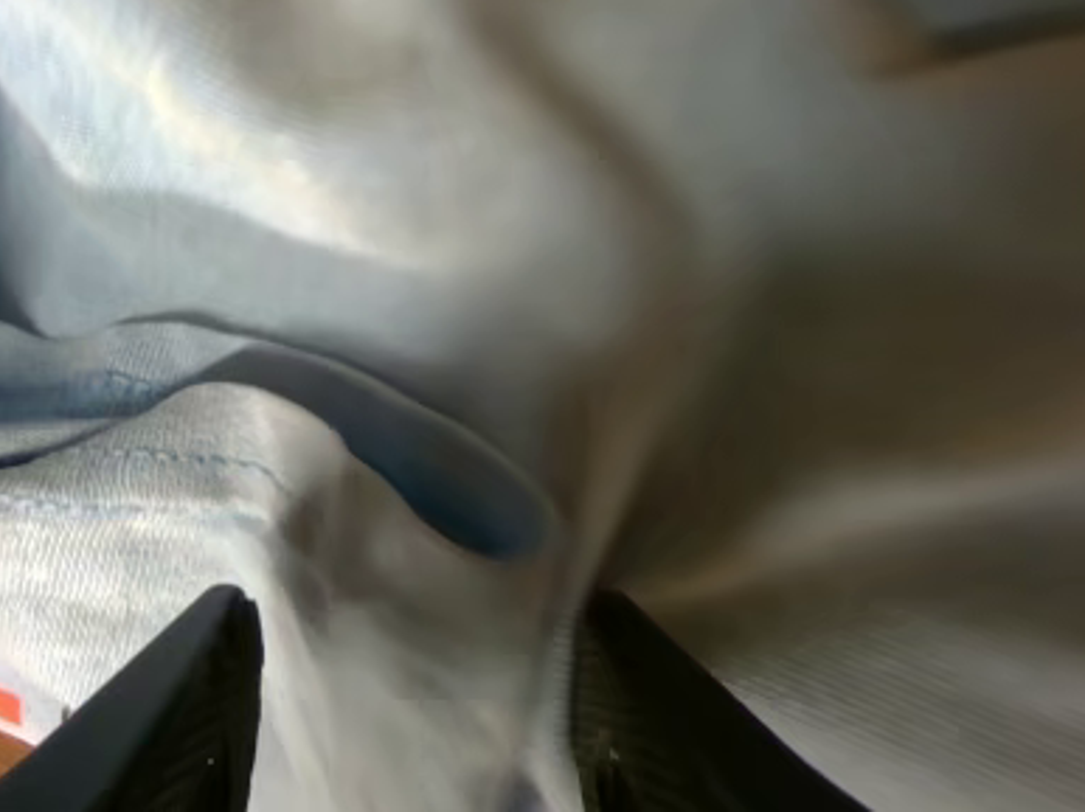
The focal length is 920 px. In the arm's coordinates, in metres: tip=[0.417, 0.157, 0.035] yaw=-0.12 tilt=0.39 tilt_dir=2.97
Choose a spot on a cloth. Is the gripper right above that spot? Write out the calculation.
Cloth: at (408, 226)
Spot straight below the gripper: (514, 453)
Gap right in the picture ≈ -0.019 m
Gap up in the picture ≈ 0.029 m
Picture right, in the arm's axes = (cos(yaw), sin(yaw)) = (cos(-0.12), sin(-0.12)) = (0.993, -0.120)
Picture up, in the arm's axes = (-sin(yaw), cos(yaw)) = (0.120, 0.993)
Move = gap right × picture right + gap up × picture up = -0.019 × (0.993, -0.120) + 0.029 × (0.120, 0.993) = (-0.015, 0.031) m
New position = tip + move = (0.417, 0.157) + (-0.015, 0.031) = (0.402, 0.188) m
Length of the move = √((-0.015)² + 0.031²) = 0.034 m
Lined up (within 0.02 m)? 0.034 ≥ 0.02, so no
